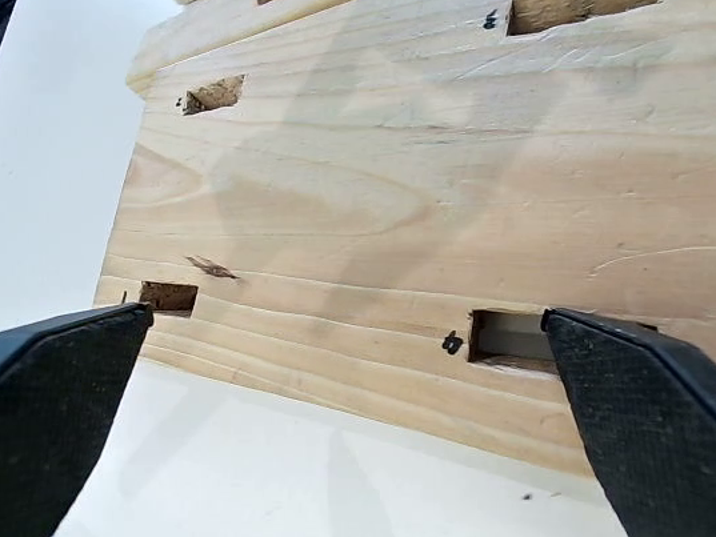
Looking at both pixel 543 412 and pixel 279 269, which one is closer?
pixel 543 412

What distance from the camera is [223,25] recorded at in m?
0.197

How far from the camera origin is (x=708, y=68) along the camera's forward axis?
9.7cm

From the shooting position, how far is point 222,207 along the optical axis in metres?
0.169

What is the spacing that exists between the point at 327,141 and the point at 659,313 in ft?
0.370

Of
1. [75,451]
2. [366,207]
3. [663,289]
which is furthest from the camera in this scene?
[366,207]

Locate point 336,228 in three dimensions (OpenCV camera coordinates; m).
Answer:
(-0.007, -0.014, 0.138)

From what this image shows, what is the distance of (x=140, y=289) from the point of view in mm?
180

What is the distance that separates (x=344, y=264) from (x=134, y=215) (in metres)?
0.121

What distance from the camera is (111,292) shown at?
18.9 centimetres

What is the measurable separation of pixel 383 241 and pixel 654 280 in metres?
0.067

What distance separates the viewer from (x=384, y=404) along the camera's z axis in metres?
0.116

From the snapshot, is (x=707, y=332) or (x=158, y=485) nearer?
(x=707, y=332)

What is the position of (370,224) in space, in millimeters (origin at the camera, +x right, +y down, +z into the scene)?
(4, -14, 127)

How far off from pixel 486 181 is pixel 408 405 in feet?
0.215

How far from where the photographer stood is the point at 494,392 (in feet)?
0.338

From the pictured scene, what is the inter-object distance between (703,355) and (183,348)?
6.29 inches

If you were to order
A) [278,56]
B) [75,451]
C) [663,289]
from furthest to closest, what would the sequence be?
1. [278,56]
2. [663,289]
3. [75,451]

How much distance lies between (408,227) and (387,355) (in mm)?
37

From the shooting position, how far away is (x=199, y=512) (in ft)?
0.525

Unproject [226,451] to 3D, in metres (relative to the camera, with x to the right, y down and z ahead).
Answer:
(-0.053, 0.073, 0.160)

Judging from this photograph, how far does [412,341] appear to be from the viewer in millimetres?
109
